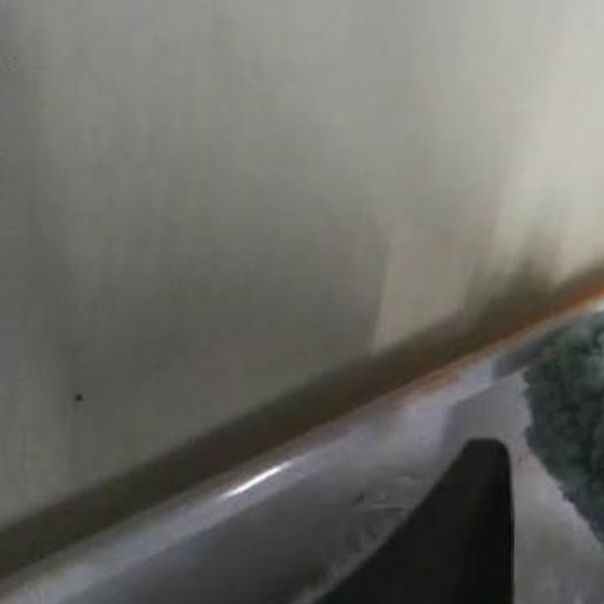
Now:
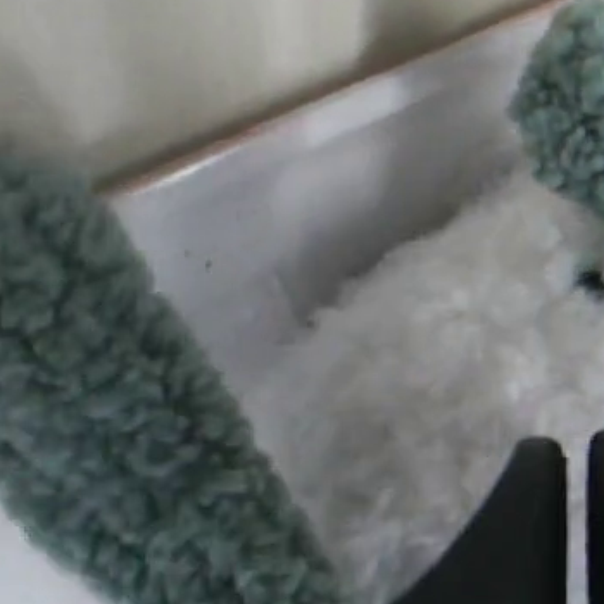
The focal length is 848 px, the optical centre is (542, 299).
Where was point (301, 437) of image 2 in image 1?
out of view
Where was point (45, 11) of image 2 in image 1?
out of view
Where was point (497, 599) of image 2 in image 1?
on the gripper
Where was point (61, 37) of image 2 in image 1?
out of view
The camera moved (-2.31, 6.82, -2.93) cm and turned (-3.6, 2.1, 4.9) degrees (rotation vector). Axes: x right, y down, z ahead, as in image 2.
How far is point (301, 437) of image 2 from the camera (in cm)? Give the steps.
In image 1: out of view, so can't triangulate
Estimated depth ≈ 14.7 cm
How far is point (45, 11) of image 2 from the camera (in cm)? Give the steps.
In image 1: out of view, so can't triangulate
Estimated depth ≈ 12.2 cm
